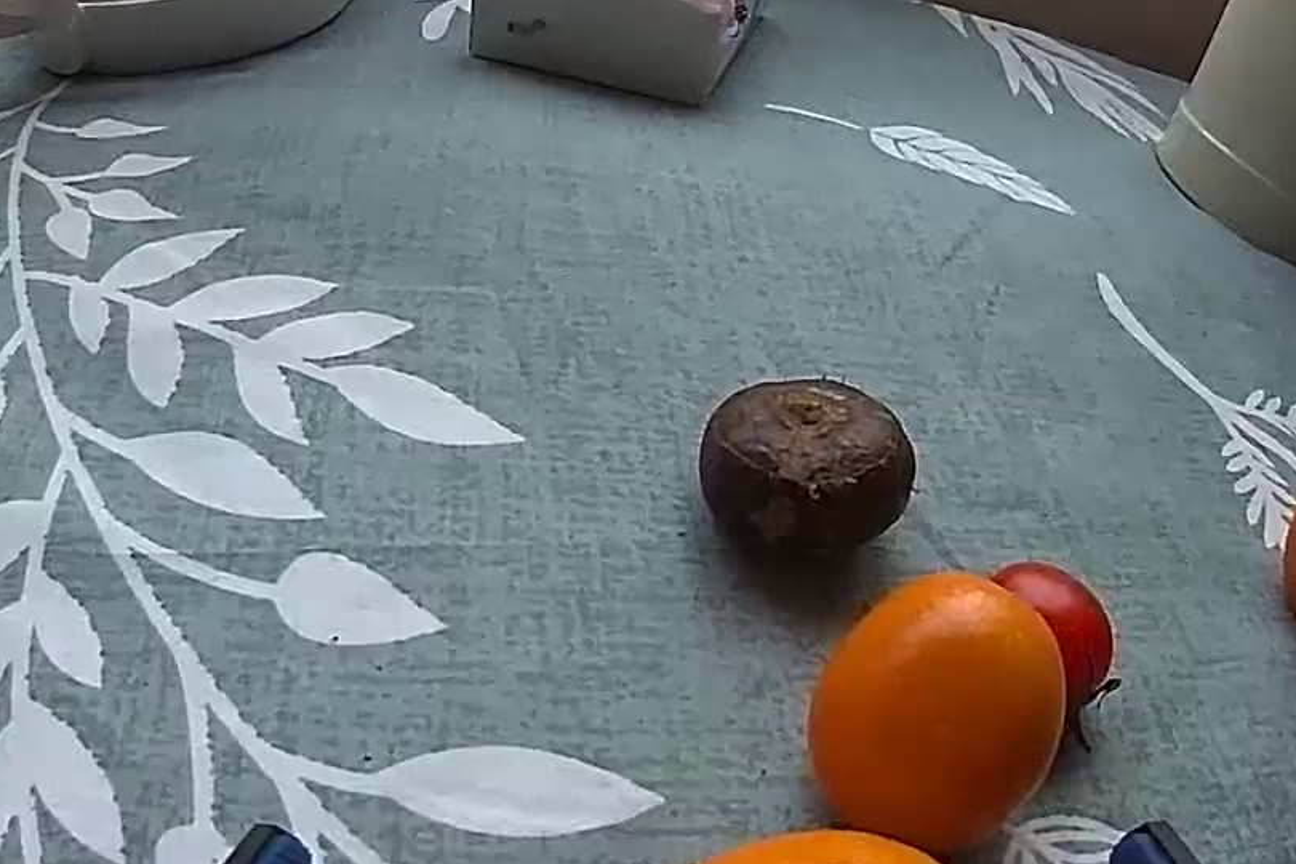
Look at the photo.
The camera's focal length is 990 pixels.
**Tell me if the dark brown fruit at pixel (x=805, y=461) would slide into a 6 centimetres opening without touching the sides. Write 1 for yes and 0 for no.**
1

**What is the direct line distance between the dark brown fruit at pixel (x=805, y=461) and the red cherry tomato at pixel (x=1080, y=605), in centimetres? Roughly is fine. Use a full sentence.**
The straight-line distance between the dark brown fruit at pixel (x=805, y=461) and the red cherry tomato at pixel (x=1080, y=605) is 5 centimetres.

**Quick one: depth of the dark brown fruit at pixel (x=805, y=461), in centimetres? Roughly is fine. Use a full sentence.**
The distance from the camera to the dark brown fruit at pixel (x=805, y=461) is 17 centimetres.

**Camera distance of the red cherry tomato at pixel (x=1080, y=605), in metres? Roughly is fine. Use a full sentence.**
In camera coordinates, the red cherry tomato at pixel (x=1080, y=605) has a depth of 0.16 metres.

